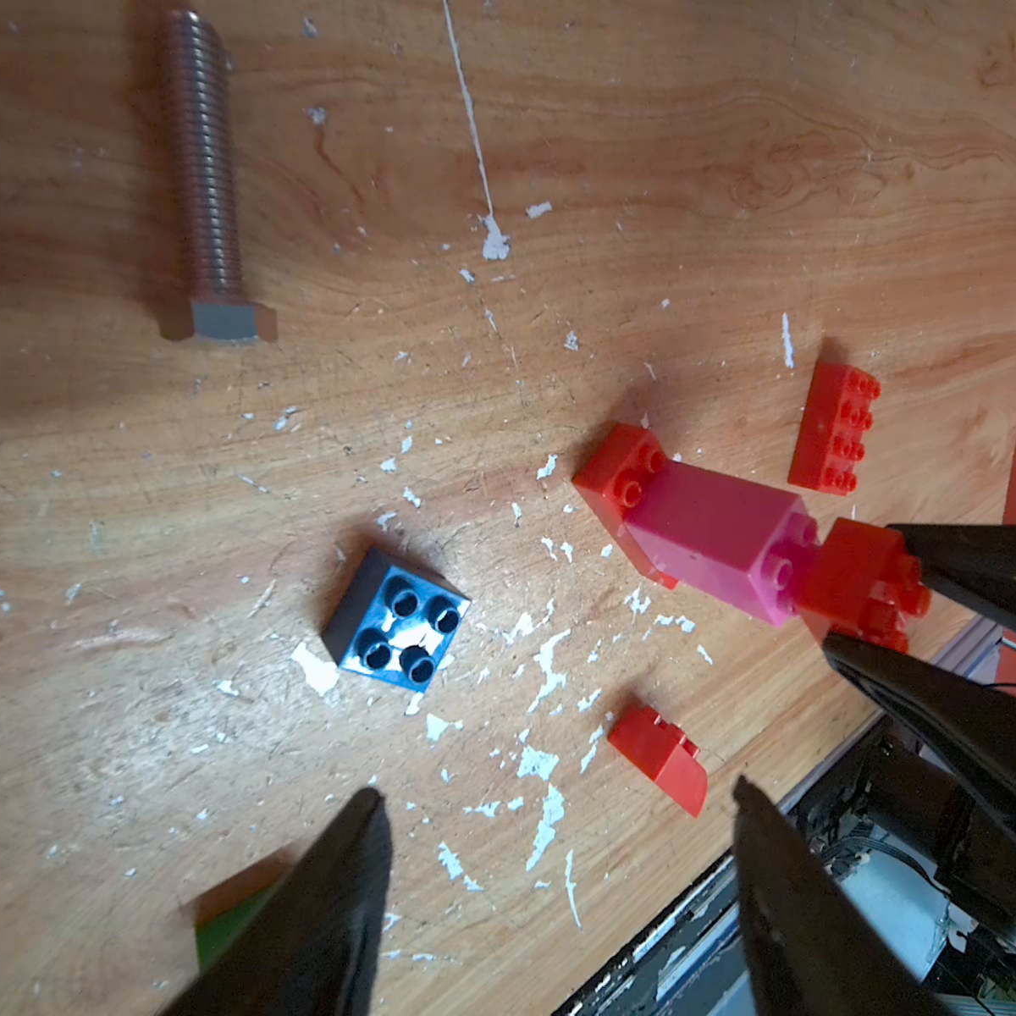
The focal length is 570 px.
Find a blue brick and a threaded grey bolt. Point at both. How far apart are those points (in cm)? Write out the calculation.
Blue brick: pixel (399, 615), depth ≈ 16.8 cm
Threaded grey bolt: pixel (196, 54), depth ≈ 12.3 cm
Gap in the image plane ≈ 12.7 cm
Depth gap = 16.8 − 12.3 = 4.5 cm
Straight-line distance = √(gap in the image plane² + depth gap²) = √(12.7² + 4.5²) = 13.5 cm
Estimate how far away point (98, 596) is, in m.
0.143
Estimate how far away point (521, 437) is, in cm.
20.8
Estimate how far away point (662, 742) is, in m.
0.258
